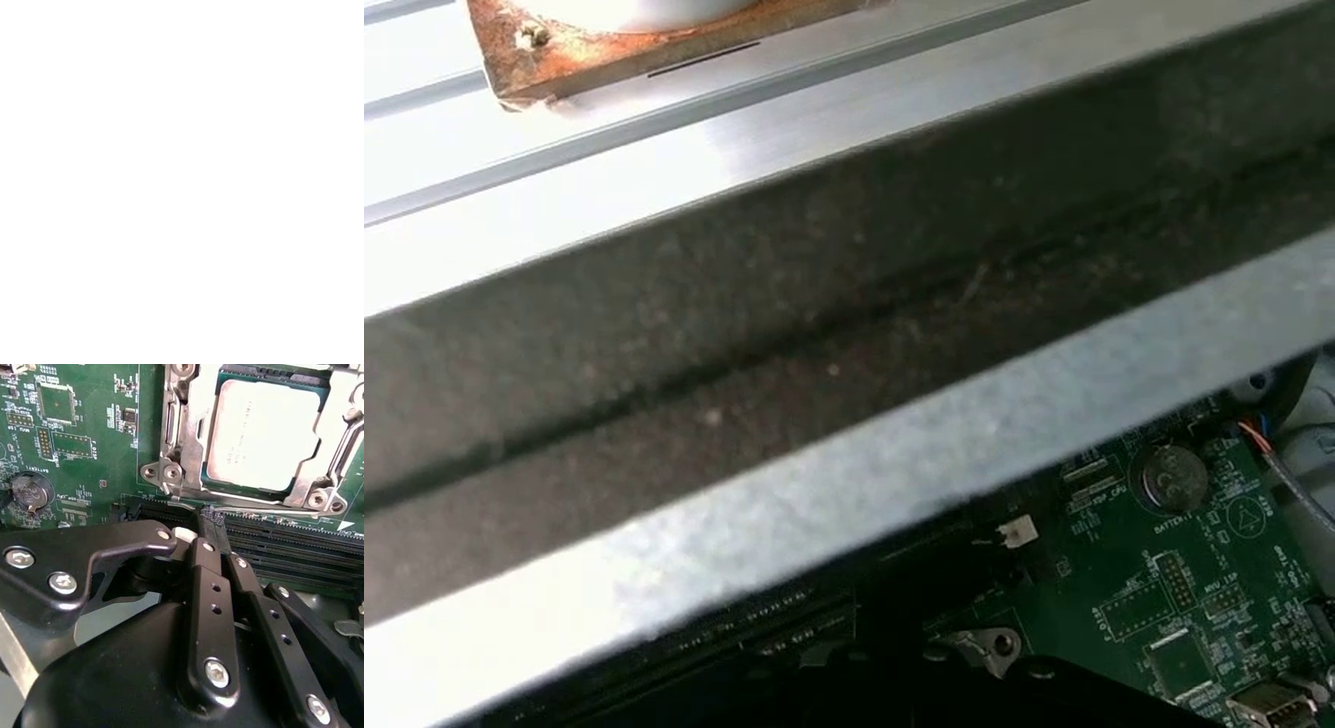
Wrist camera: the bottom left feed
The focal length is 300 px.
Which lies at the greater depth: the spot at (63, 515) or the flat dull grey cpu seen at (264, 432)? the spot at (63, 515)
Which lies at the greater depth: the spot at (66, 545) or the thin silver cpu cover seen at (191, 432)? the thin silver cpu cover seen at (191, 432)
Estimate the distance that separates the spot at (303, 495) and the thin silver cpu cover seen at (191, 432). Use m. 0.059 m
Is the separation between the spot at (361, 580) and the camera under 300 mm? yes
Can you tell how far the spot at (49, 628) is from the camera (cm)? 6.9 cm
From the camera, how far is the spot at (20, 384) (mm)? 134 mm
